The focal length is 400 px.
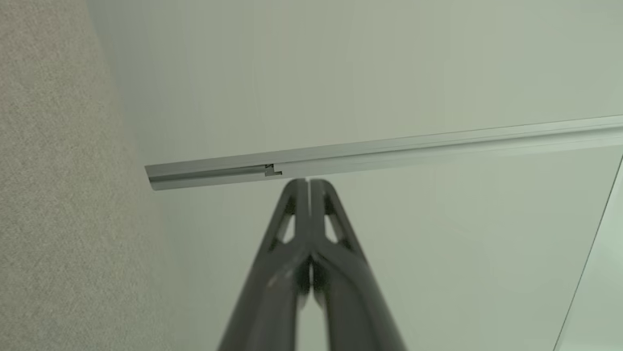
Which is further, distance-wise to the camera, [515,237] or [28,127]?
[515,237]

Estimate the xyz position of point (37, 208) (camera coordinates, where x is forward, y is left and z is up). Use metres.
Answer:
(0.231, 0.158, -0.019)

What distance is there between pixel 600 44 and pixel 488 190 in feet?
0.77

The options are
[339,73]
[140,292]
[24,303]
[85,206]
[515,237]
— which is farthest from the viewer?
[515,237]

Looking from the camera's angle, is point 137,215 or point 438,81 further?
point 438,81

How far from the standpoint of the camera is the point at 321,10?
43.5cm

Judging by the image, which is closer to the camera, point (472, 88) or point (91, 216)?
point (91, 216)

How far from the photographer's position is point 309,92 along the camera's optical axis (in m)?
0.49

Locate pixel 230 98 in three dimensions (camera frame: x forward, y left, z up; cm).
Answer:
(50.6, 10.4, 9.9)

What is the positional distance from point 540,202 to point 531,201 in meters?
0.02

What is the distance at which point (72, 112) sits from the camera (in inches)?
10.74

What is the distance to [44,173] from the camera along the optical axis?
0.786ft

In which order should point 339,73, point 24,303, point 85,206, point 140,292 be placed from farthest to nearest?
point 339,73 > point 140,292 > point 85,206 > point 24,303

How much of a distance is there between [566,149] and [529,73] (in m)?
0.15

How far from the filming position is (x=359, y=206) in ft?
1.88

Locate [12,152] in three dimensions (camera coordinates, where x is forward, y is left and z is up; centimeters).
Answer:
(21.4, 16.2, 1.3)

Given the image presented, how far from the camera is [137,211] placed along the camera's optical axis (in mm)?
363

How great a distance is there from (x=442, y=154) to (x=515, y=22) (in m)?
0.20

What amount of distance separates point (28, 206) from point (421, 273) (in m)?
0.55

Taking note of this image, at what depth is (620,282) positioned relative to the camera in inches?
28.44

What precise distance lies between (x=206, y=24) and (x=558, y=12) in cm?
41.3

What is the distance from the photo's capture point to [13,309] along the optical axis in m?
0.21

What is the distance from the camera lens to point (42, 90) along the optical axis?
0.24 meters
